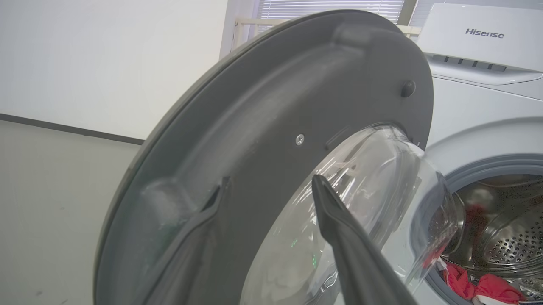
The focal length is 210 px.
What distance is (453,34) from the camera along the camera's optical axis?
346 millimetres

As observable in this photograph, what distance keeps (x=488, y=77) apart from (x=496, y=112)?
0.197ft

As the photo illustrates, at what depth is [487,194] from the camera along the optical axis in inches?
23.18

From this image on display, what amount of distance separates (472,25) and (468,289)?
0.514m

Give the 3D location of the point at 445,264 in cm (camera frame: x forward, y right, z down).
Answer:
(43.2, 37.7, 25.6)

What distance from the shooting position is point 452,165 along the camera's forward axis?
0.376m

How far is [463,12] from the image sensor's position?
0.335m

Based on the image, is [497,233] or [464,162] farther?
[497,233]

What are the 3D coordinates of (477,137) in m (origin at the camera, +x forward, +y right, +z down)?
(0.349, 0.362, -0.020)

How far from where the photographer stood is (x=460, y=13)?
0.338m

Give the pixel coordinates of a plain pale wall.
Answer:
[105,55]

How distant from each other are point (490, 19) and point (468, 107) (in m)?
0.148

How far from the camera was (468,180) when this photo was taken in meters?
0.364

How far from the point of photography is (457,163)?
1.221 feet

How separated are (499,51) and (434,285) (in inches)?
18.12

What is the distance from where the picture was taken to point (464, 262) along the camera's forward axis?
62.4 cm

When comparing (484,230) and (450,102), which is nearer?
(450,102)
